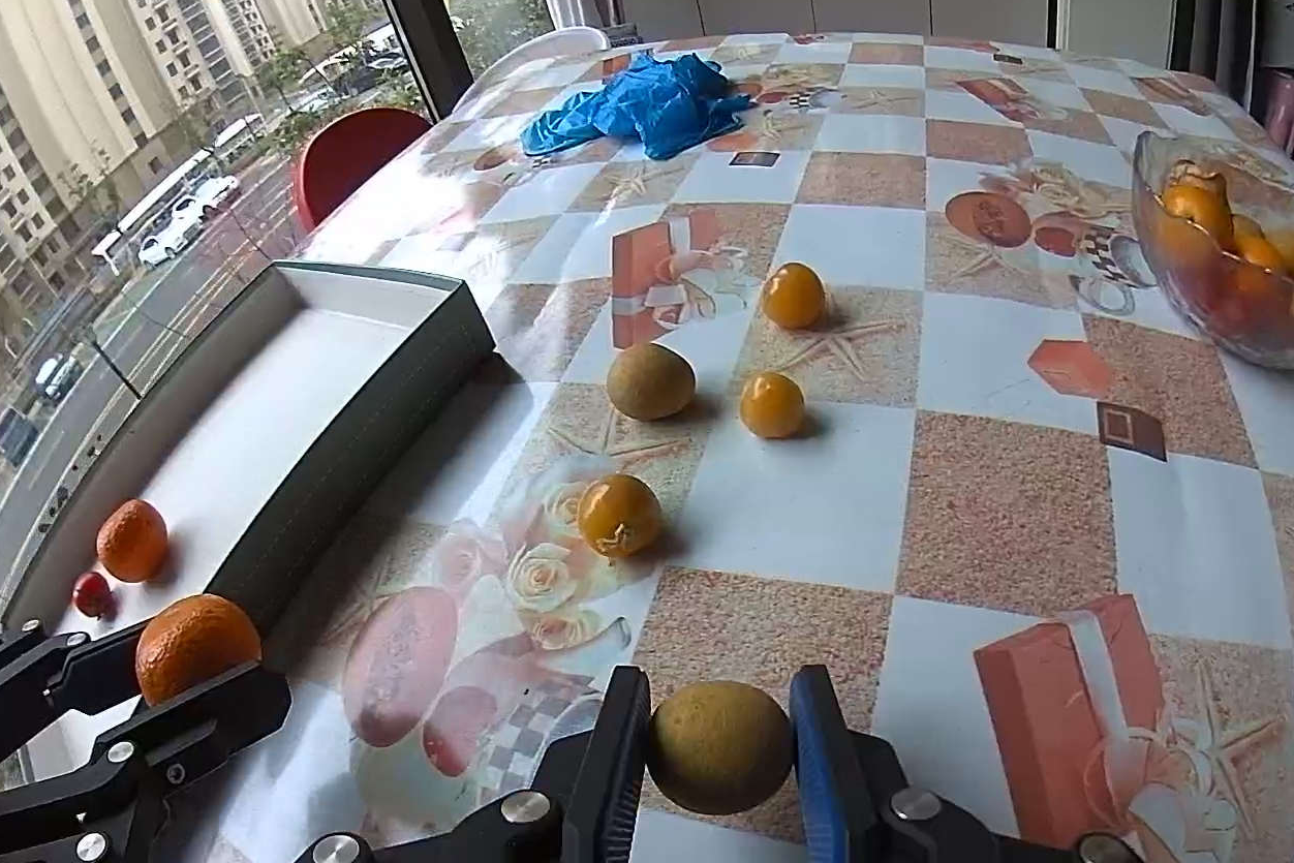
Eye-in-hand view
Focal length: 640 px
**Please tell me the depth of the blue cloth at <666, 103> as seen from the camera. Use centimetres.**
The camera is 33.6 centimetres from the blue cloth at <666, 103>.

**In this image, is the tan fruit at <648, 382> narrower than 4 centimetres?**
yes

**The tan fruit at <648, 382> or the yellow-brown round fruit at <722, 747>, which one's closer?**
It looks like the yellow-brown round fruit is nearer.

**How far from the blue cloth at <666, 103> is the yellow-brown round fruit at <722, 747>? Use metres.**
Around 0.385 metres, point to point.

